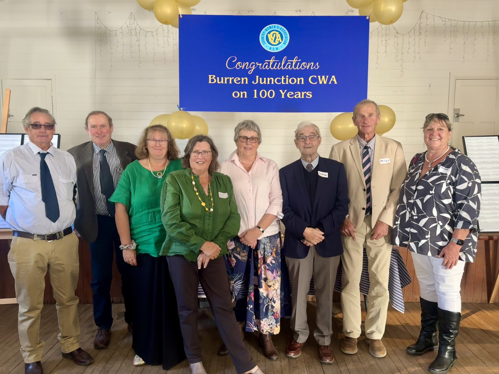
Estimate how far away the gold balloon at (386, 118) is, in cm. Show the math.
Edges: (385, 105), (381, 135)
True span ≈ 34.1 cm
Span in the image = √((385 - 381)² + (135 - 105)²) = 30 px
Focal length ≈ 340 px
Depth = focal length × true span / span in the image = 340 × 34.1 / 30 = 386.5 cm
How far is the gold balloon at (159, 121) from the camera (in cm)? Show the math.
Edges: (149, 124), (170, 114)
True span ≈ 27.3 cm
Span in the image = √((170 - 149)² + (124 - 114)²) = 23 px
Depth = focal length × true span / span in the image = 340 × 27.3 / 23 = 403.6 cm
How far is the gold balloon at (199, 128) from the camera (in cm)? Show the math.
Edges: (192, 115), (192, 137)
True span ≈ 26.8 cm
Span in the image = 137 - 115 = 22 px
Depth = focal length × true span / span in the image = 340 × 26.8 / 22 = 414.2 cm
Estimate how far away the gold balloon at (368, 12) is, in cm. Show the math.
Edges: (372, 2), (375, 21)
True span ≈ 20.6 cm
Span in the image = √((375 - 372)² + (21 - 2)²) = 19 px
Depth = focal length × true span / span in the image = 340 × 20.6 / 19 = 368.6 cm
